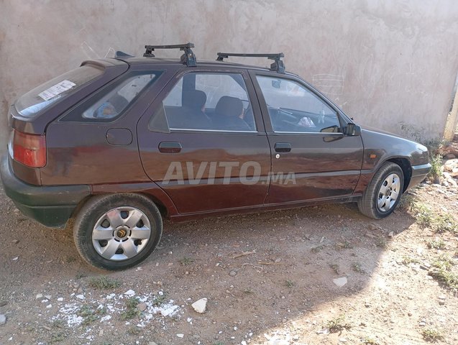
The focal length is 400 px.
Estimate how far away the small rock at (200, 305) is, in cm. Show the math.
Opposite edges: (191, 305), (206, 305)
Physical size ~ 11.2 cm
Apparent size = 206 - 191 = 15 px
Depth = focal length * physical size / apparent size = 400 * 11.2 / 15 = 298.7 cm
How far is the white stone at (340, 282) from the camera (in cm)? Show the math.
Opposite edges: (332, 281), (347, 281)
Physical size ~ 12.6 cm
Apparent size = 347 - 332 = 15 px
Depth = focal length * physical size / apparent size = 400 * 12.6 / 15 = 336.0 cm
